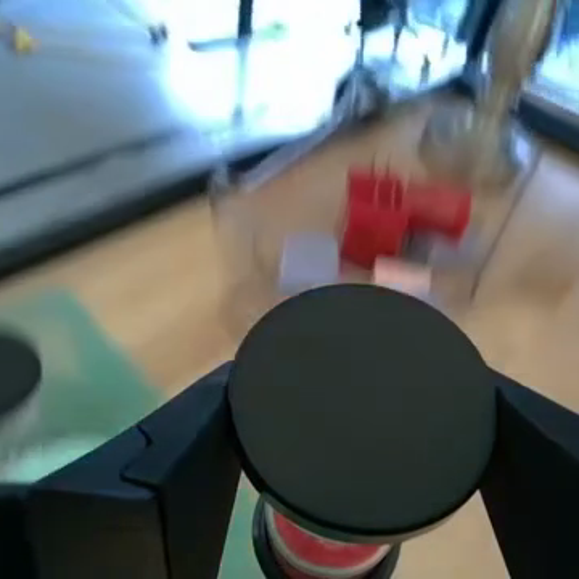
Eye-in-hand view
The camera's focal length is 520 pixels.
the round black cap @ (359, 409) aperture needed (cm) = 4
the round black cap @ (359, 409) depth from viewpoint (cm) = 9
